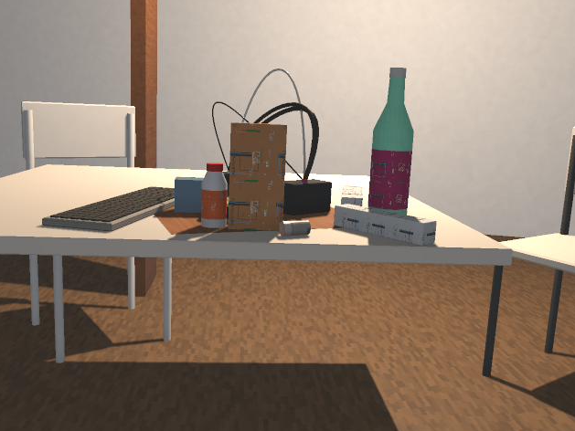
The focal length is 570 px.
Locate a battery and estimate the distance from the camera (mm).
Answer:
[294,227], 978 mm

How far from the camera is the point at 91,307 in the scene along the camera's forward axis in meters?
2.416

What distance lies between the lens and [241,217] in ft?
3.324

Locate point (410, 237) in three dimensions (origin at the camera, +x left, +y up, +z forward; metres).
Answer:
(-0.211, -0.038, 0.972)

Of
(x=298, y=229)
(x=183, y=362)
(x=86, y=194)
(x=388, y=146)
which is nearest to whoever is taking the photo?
(x=298, y=229)

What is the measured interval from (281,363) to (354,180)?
67.9cm

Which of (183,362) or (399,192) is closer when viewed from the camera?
(399,192)

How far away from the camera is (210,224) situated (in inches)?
40.26

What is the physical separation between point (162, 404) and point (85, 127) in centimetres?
111.2

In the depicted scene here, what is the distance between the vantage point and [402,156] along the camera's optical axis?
1049mm

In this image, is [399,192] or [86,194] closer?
[399,192]

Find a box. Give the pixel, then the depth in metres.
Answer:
(257, 176), 1.001 metres

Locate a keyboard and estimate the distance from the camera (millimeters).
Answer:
(115, 210), 1065 millimeters

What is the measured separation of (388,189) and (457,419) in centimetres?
92.4

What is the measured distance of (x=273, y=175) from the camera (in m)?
1.001

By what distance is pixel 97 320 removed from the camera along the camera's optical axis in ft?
7.471

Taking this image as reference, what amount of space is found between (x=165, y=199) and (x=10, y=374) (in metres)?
1.006

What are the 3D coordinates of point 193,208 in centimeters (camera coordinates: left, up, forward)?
(19.2, 1.4, 116.1)

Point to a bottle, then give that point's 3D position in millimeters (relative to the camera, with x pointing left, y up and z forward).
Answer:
(214, 197), at (131, 32, 1014)

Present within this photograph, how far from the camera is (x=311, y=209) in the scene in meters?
1.209

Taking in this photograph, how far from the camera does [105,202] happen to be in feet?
3.742
